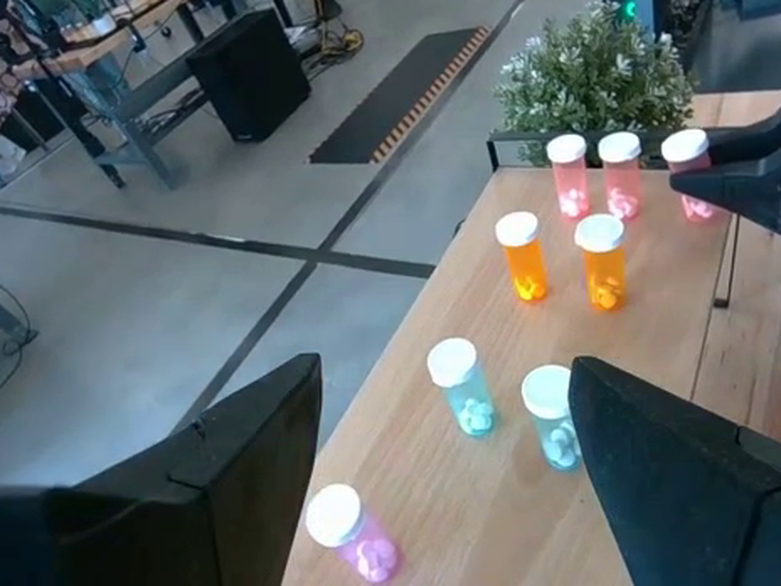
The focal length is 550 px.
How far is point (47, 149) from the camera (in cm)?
413.7
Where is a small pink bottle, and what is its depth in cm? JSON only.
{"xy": [345, 529], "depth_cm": 24.0}
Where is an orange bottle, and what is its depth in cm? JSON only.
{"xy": [517, 226], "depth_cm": 34.5}
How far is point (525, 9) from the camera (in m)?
3.375
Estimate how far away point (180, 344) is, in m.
2.116
